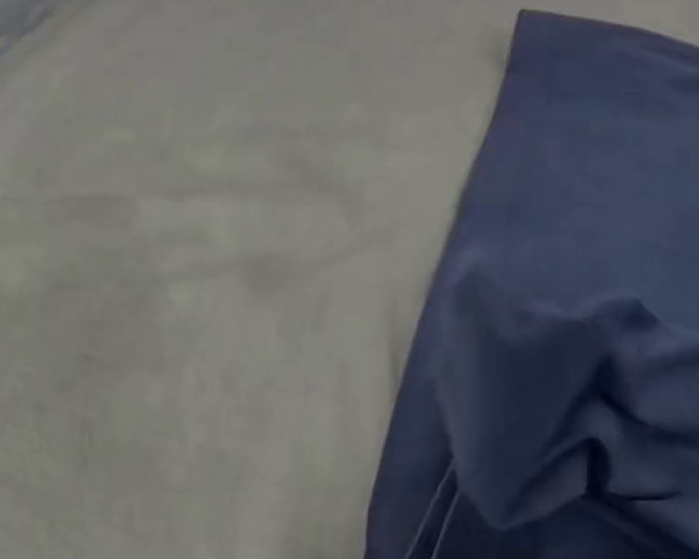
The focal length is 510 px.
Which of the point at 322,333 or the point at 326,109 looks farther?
the point at 326,109

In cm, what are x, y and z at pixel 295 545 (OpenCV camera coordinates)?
(-1.5, 6.2, 11.1)

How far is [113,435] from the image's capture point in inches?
5.63

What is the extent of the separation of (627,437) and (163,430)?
0.452 feet

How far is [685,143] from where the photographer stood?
0.657 ft

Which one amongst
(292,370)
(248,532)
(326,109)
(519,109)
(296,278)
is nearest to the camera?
(248,532)

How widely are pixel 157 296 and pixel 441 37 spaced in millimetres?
199

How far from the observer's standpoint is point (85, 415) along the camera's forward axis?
15.0cm

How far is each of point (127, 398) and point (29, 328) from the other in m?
0.071

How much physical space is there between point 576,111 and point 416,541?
176 millimetres

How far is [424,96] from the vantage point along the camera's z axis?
0.221 m

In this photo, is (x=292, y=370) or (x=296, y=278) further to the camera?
(x=296, y=278)

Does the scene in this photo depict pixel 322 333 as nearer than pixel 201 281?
Yes

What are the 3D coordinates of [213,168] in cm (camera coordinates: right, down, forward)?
(-5.9, -4.9, 21.6)

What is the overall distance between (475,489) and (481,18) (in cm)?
26.9

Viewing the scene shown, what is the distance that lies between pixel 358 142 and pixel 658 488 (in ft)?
0.550

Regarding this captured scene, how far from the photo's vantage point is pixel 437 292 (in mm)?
147

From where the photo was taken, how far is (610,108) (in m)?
0.191

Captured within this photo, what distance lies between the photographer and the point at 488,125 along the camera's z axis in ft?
0.650

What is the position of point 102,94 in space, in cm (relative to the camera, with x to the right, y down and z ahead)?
(-16.8, -12.7, 31.2)

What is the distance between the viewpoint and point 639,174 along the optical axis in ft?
0.643

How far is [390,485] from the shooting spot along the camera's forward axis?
0.374 feet

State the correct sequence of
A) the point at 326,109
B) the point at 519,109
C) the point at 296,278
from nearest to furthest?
the point at 296,278, the point at 519,109, the point at 326,109
